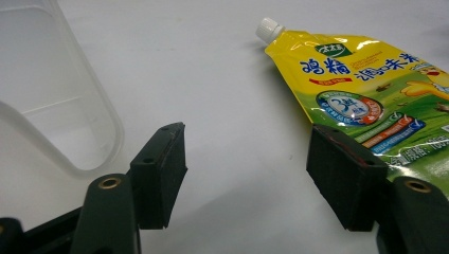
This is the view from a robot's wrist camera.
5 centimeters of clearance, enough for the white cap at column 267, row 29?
Yes.
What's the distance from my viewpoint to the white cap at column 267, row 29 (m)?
Approx. 0.218 meters.
